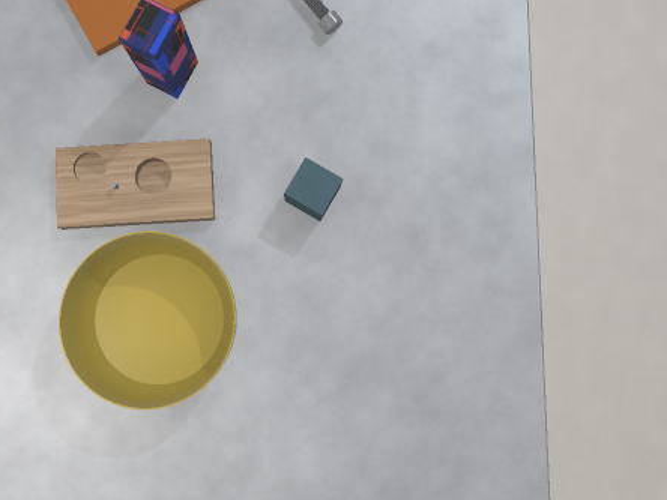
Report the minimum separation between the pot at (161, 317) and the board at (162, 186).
2cm

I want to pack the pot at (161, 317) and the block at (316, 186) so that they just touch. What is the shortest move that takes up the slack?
8cm

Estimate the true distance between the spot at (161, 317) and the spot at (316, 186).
17cm

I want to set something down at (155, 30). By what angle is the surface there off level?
0 deg

